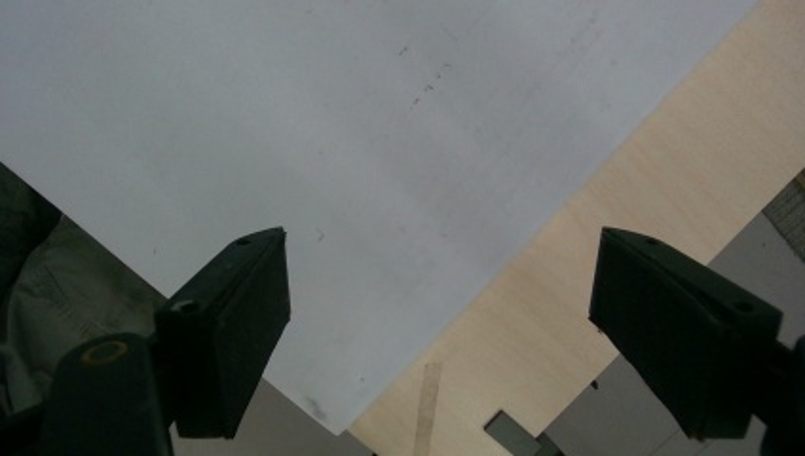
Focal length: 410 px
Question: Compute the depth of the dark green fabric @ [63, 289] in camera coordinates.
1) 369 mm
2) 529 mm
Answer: 1)

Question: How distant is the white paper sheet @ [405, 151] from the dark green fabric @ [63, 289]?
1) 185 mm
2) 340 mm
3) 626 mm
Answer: 2)

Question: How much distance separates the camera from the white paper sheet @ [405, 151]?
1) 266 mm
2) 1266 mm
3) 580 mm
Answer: 1)

